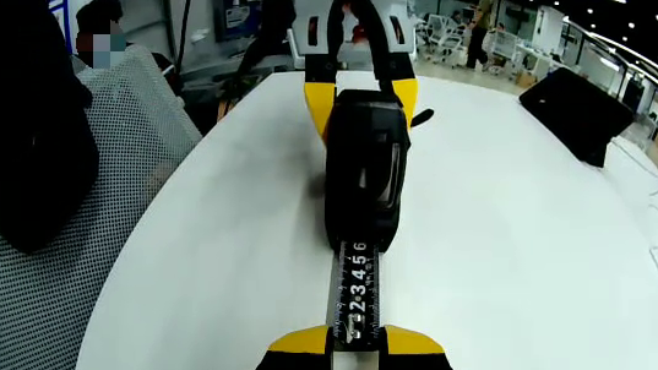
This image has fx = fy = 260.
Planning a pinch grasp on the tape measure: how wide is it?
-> 0.8 in
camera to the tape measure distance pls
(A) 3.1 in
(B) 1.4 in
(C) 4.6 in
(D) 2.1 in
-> C
